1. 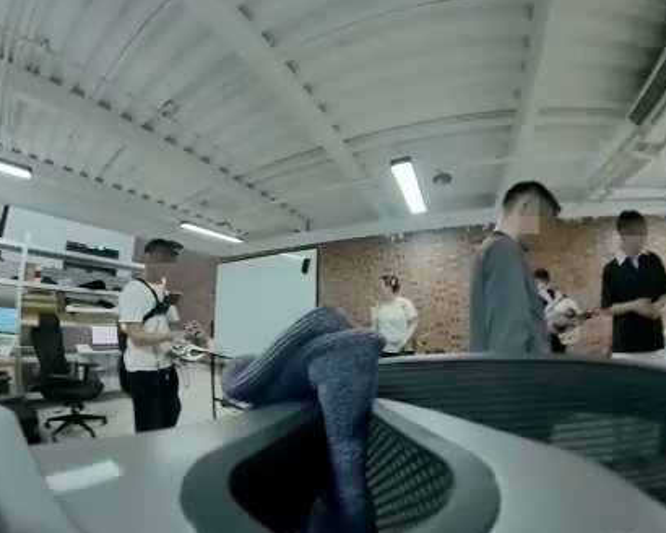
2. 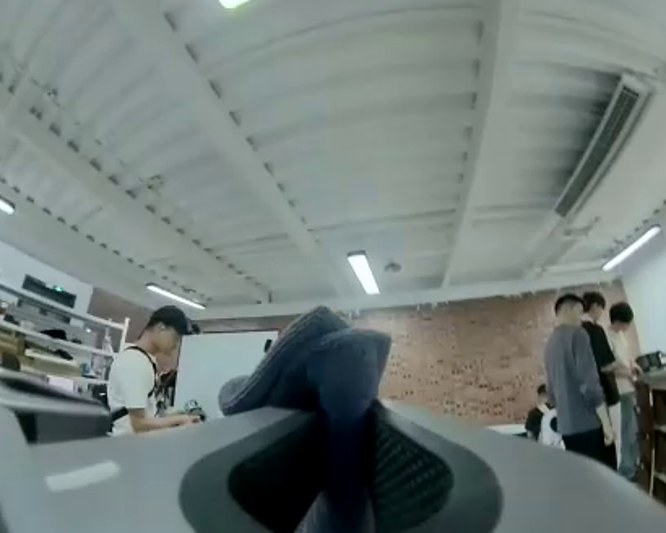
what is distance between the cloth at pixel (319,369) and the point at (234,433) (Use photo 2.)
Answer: 3.8 centimetres
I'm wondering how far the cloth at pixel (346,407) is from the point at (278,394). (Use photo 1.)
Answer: 2.9 centimetres
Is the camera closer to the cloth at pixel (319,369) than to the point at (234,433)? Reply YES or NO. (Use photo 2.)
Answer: NO
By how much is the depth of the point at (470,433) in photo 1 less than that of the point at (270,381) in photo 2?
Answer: 3.0 centimetres
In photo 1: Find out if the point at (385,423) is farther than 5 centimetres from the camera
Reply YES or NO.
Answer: YES
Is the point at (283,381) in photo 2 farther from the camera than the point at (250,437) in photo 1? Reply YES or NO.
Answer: YES
